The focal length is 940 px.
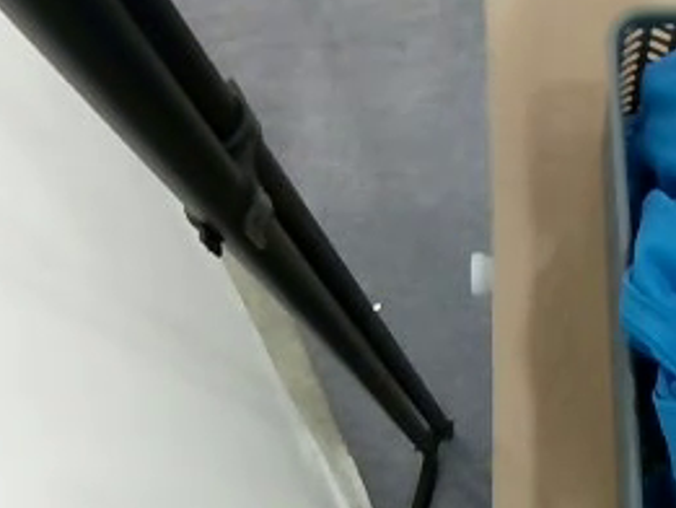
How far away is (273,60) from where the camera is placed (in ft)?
5.429

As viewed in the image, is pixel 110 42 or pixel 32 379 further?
pixel 32 379

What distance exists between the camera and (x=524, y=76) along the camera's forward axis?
621 millimetres

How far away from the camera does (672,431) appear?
388 mm

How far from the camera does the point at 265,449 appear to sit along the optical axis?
1145 mm

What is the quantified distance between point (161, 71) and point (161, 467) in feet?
1.935

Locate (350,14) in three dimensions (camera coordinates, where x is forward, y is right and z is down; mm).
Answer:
(1655, 19, -431)

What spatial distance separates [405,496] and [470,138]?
0.592 metres

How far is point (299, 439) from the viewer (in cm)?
132.2

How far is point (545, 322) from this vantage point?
0.570 metres

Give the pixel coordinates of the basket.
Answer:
(646, 483)

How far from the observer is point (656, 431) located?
0.477 meters

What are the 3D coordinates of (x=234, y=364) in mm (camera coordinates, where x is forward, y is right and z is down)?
(1218, -136, 142)

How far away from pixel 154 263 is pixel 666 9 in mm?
747

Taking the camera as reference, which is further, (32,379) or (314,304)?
(32,379)

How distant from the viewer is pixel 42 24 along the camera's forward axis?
0.224 m

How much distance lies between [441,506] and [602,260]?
89.5 cm
